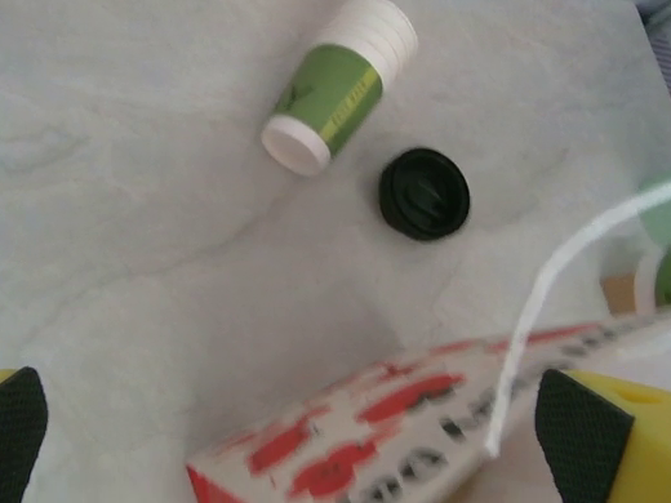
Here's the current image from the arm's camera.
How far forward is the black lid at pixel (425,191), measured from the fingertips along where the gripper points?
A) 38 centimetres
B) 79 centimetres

A) 38 centimetres

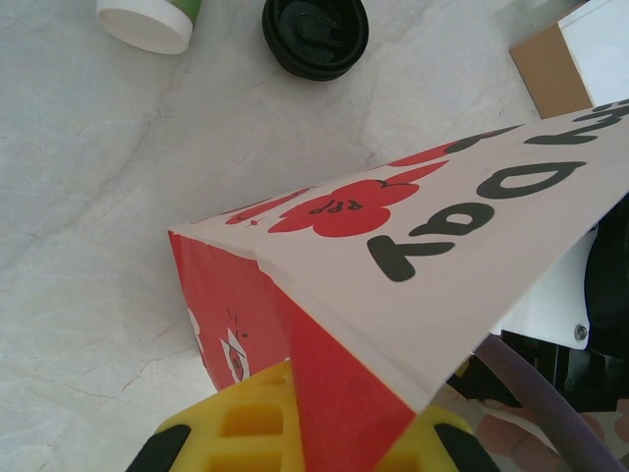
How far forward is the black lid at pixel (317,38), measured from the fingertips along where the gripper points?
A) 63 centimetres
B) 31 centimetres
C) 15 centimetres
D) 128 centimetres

B) 31 centimetres

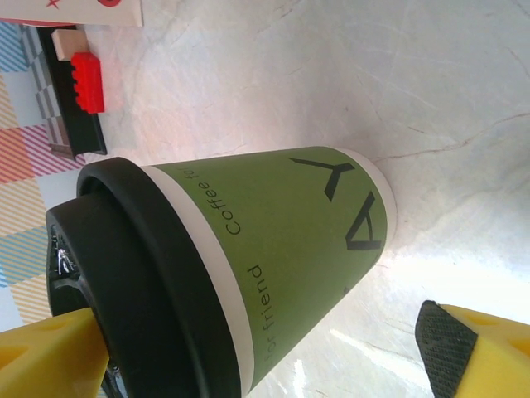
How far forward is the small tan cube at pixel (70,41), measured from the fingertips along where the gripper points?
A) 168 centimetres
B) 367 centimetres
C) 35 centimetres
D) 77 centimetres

C) 35 centimetres

